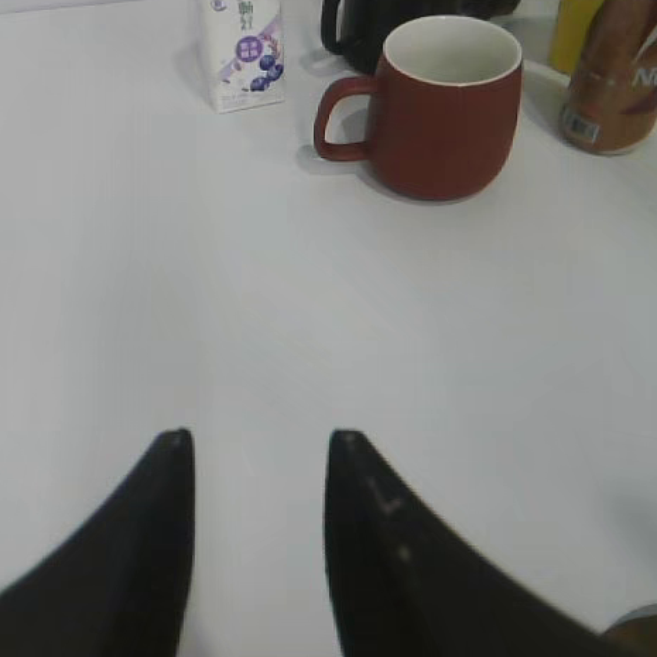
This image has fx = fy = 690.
* **claw alignment to the red cup located at [444, 91]:** 4.2 in right / 1.6 in up
* **the red cup located at [444, 91] forward distance from tips along the tool axis:** 11.6 in
